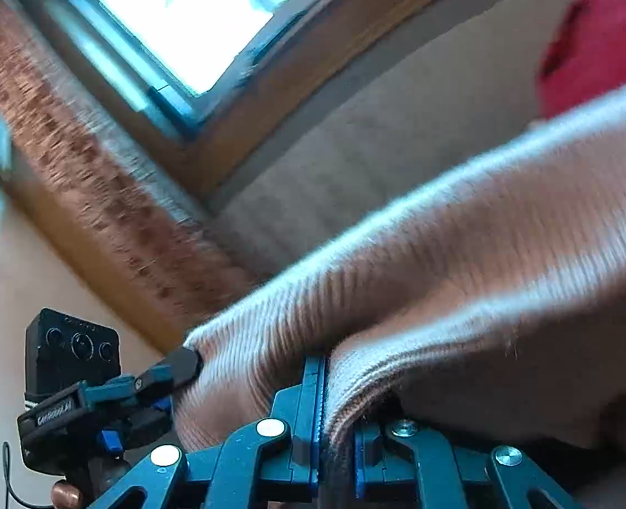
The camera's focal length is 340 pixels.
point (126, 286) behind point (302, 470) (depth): 97.2 cm.
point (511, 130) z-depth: 57.4 cm.
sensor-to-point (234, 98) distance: 72.1 cm.
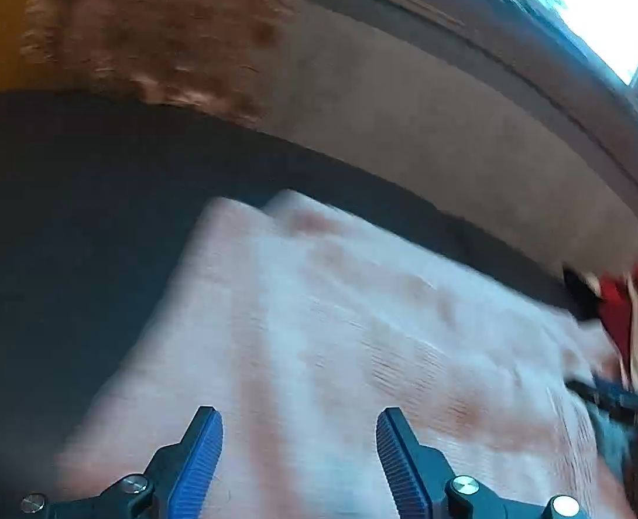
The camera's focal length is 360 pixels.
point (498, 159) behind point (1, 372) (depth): 47.7 cm.
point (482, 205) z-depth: 66.4 cm.
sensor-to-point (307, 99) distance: 57.4 cm.
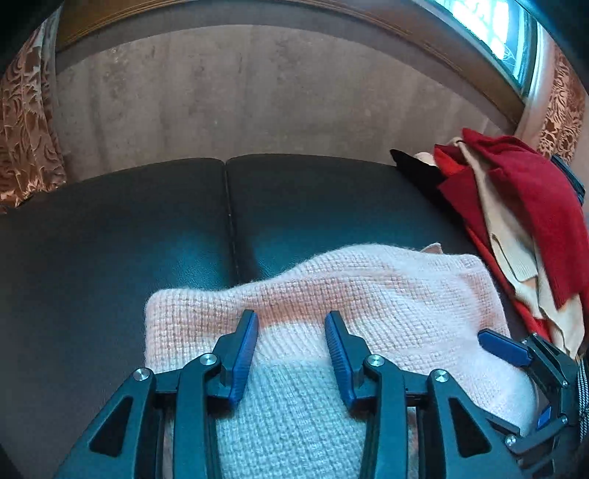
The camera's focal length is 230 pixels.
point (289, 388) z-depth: 9.4 cm.
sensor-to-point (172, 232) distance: 21.2 cm.
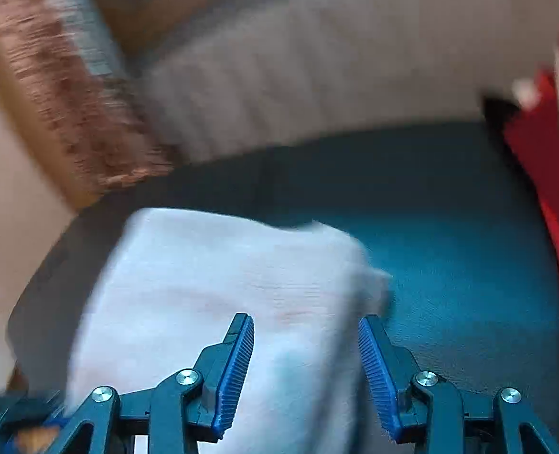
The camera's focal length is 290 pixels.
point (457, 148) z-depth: 34.2 cm.
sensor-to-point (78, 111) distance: 56.5 cm.
